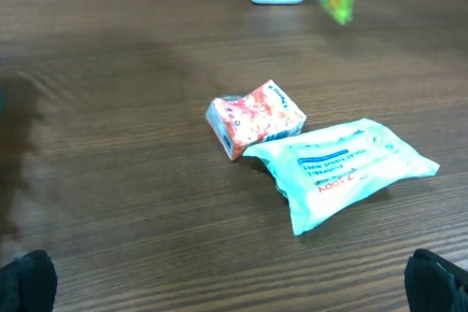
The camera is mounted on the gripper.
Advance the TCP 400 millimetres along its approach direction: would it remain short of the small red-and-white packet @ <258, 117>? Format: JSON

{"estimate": false}

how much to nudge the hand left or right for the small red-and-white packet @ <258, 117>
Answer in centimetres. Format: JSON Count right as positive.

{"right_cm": 2}

